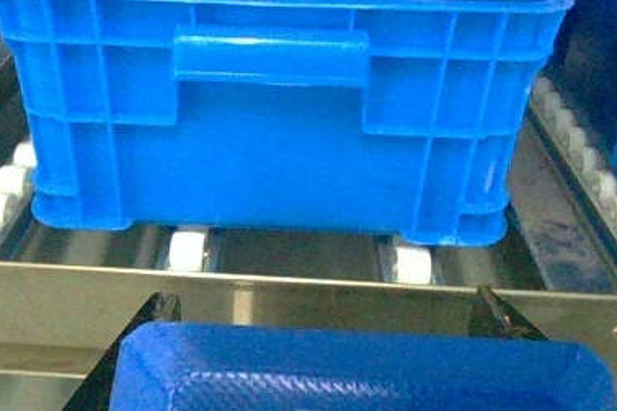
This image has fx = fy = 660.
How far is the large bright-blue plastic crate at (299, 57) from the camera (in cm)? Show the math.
True size: about 29.0 cm
Edges: (11, 45), (539, 67)
Size in the image = sqrt((539 - 11)^2 + (67 - 45)^2) = 528 px
Depth = focal length * true size / size in the image = 660 * 29.0 / 528 = 36.2 cm
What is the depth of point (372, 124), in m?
0.376
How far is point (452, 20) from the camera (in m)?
0.338
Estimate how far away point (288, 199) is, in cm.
41.3
